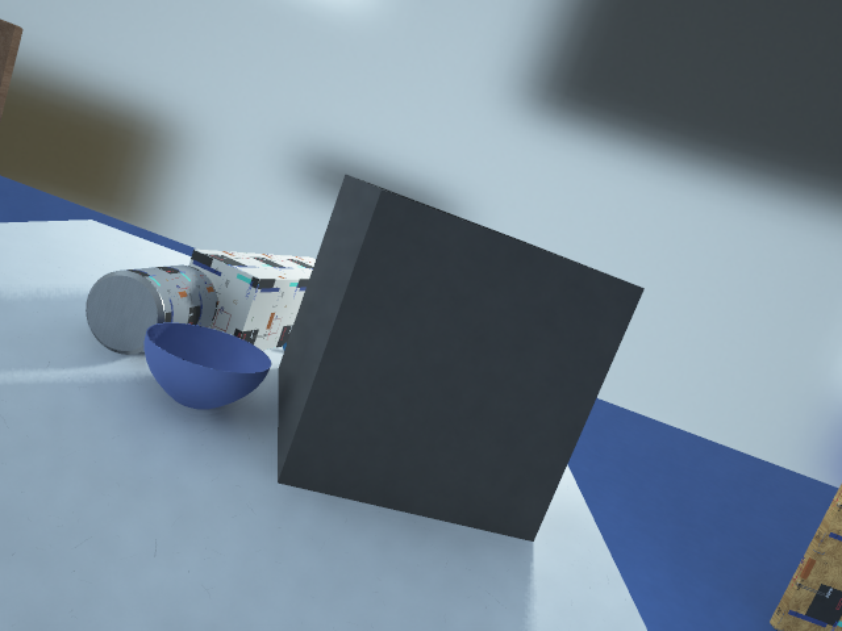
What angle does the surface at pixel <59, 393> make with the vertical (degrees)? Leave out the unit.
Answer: 90
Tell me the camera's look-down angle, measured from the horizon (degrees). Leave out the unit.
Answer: 10
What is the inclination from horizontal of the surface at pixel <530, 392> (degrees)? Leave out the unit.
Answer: 90
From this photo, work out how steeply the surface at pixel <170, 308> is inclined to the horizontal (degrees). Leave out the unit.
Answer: 64
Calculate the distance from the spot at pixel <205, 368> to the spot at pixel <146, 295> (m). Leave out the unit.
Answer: 0.120
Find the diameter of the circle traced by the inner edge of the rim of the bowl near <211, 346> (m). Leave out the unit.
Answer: 0.099
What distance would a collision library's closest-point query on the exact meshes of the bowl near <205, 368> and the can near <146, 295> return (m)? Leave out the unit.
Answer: 0.013
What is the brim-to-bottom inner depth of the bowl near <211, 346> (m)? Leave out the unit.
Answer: 0.043
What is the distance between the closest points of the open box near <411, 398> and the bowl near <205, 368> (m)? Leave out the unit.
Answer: 0.021
